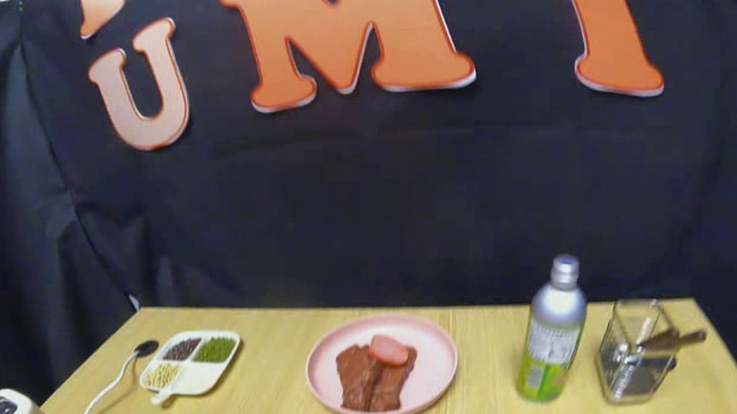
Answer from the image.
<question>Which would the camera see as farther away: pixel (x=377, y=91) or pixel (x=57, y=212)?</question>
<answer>pixel (x=57, y=212)</answer>
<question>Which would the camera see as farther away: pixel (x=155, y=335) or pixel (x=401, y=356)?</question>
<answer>pixel (x=155, y=335)</answer>
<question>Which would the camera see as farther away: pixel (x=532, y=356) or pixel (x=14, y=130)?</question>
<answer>pixel (x=14, y=130)</answer>
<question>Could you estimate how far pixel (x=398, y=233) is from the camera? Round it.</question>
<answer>approximately 0.67 m</answer>
